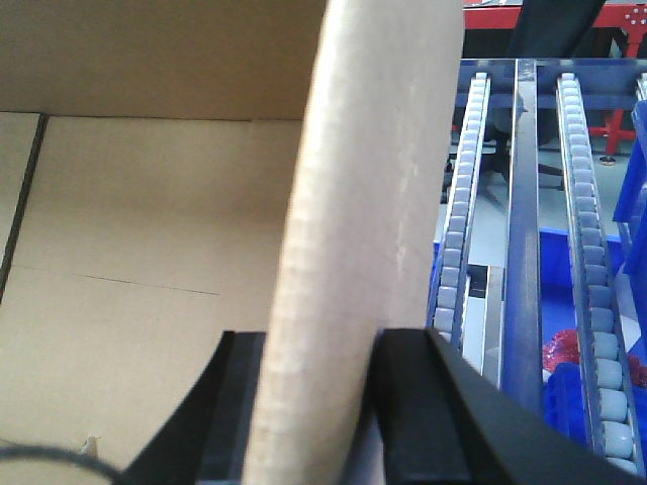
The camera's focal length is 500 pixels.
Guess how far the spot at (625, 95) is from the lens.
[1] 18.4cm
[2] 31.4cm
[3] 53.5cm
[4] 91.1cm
4

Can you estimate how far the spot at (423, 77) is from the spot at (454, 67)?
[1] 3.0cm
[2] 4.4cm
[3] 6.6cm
3

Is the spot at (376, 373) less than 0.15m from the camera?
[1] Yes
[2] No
1

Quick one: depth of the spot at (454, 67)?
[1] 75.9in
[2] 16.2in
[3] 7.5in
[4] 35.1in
3

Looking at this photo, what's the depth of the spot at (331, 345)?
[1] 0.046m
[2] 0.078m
2

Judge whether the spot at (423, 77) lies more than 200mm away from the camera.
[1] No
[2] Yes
1

